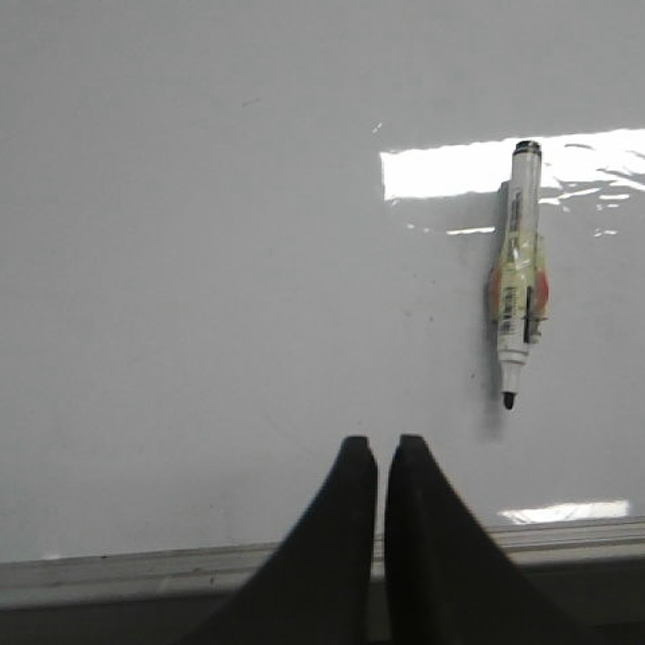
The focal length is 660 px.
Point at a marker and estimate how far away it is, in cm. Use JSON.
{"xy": [518, 285], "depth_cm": 31.1}
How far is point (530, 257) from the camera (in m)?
0.315
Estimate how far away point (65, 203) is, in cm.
34.6
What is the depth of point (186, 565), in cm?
29.3
